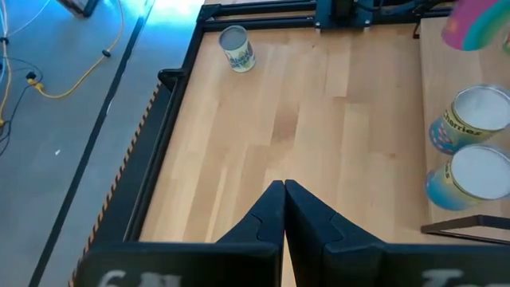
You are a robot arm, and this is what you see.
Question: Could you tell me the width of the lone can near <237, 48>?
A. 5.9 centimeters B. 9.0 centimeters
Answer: A. 5.9 centimeters

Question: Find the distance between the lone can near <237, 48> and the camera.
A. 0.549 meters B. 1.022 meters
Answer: A. 0.549 meters

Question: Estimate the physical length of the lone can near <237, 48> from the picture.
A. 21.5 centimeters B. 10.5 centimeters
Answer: B. 10.5 centimeters

